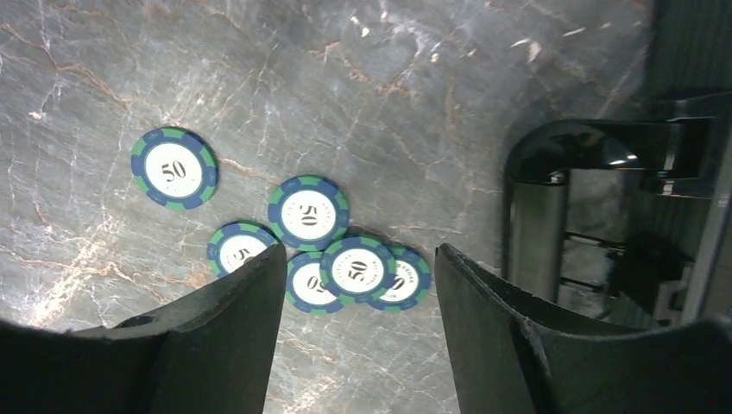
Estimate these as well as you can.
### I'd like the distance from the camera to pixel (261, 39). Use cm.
Approx. 15.7 centimeters

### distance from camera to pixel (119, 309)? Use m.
Approx. 0.209 meters

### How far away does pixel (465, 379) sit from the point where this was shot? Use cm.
Approx. 10.4 centimeters

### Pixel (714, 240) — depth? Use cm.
Approx. 13.3 centimeters

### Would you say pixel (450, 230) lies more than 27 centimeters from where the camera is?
No

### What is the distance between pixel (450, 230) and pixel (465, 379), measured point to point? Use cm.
Approx. 9.5 centimeters

